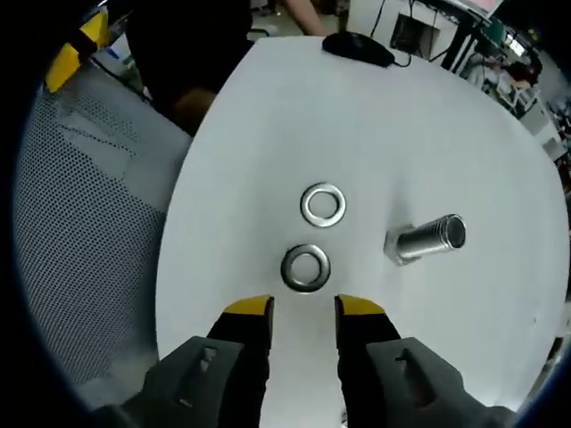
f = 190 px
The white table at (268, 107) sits 7.0 in from the camera.
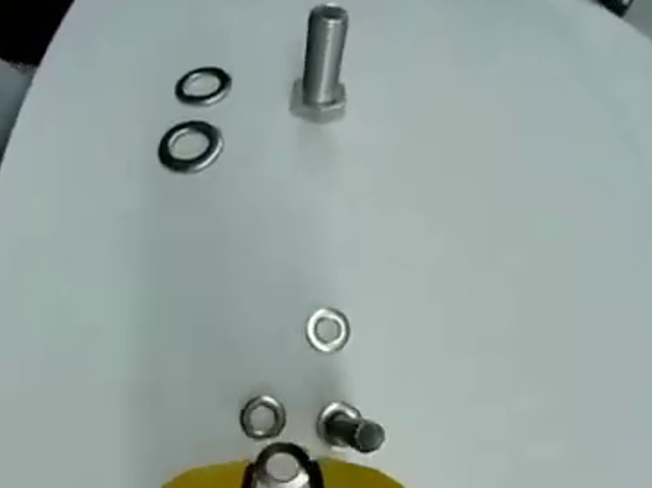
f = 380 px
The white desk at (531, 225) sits 8.1 in from the camera.
